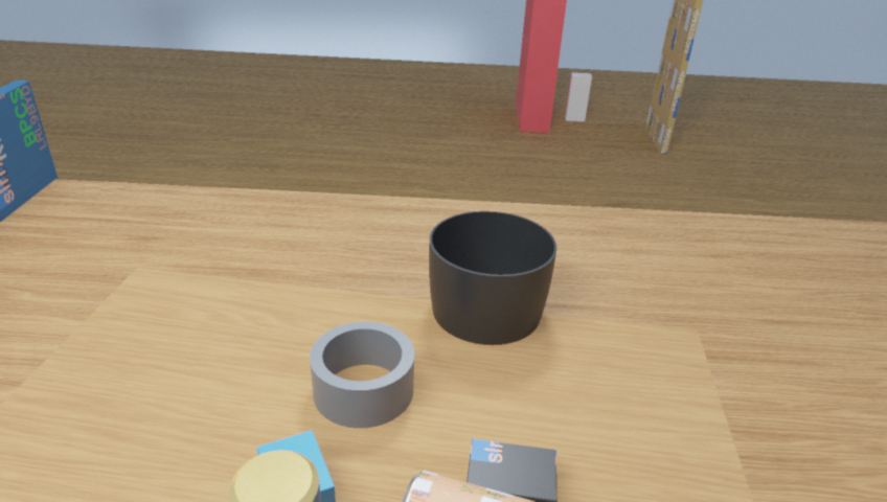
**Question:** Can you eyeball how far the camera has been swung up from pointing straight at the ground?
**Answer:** 58°

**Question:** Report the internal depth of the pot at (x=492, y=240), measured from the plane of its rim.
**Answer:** 89 mm

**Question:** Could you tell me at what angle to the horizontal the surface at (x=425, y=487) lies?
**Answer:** 4°

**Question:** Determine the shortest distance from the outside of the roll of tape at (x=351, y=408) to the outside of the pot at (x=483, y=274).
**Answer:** 72 mm

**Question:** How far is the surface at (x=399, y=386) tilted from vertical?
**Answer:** 1°

